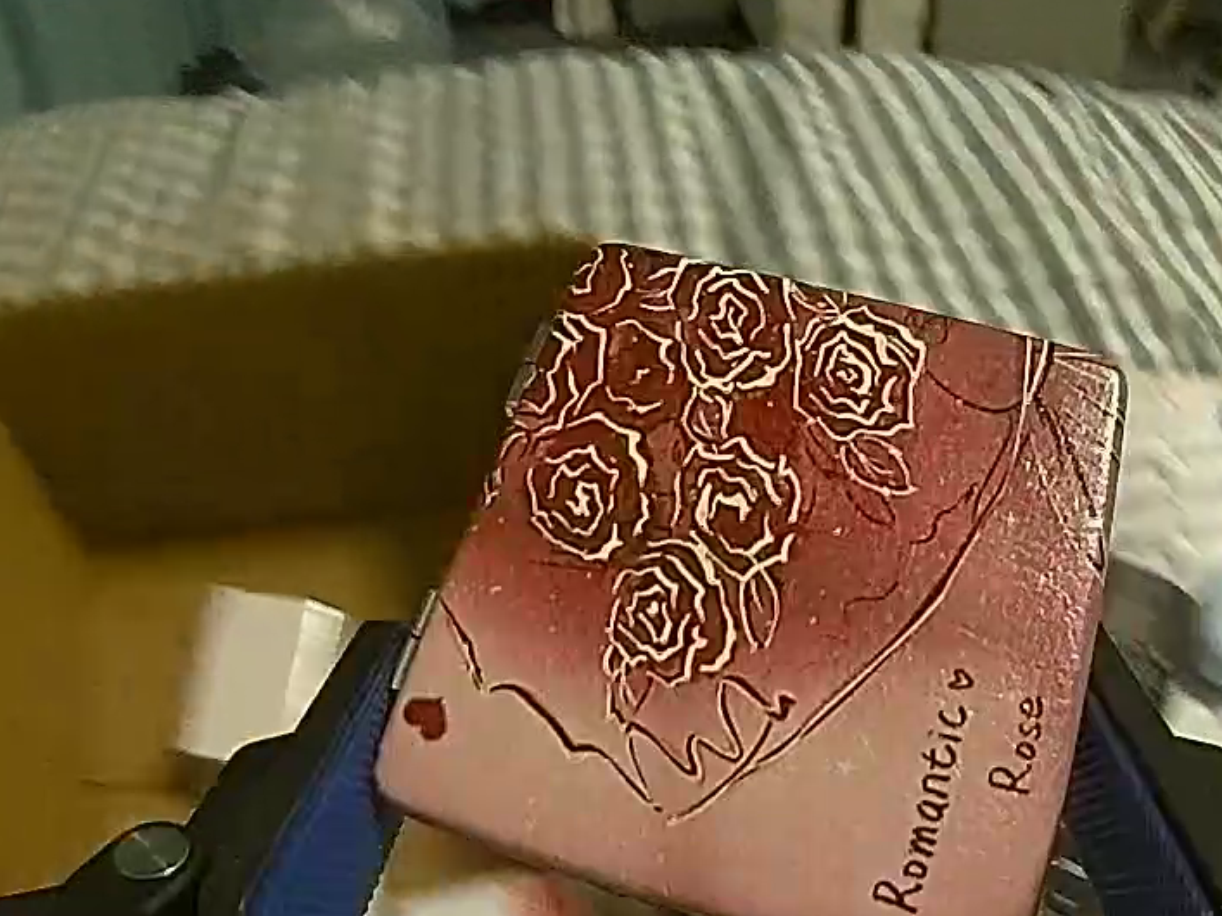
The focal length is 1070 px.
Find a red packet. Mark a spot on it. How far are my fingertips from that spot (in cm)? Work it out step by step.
Where the fingertips would meet: pixel (728, 644), depth ~ 13.1 cm
Red packet: pixel (766, 605), depth ~ 10.3 cm
Forward = object depth - fingertip depth = 10.3 - 13.1 = -2.8 cm
Right of the fingertips ~ 0.4 cm
Down from the fingertips ~ -1.1 cm
Straight-line distance = sqrt(forward**2 + right**2 + down**2) = sqrt((-2.8)**2 + 0.4**2 + (-1.1)**2) = 3.0 cm
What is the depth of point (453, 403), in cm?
29.4
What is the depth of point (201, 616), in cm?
29.6
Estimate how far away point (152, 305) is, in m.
0.24
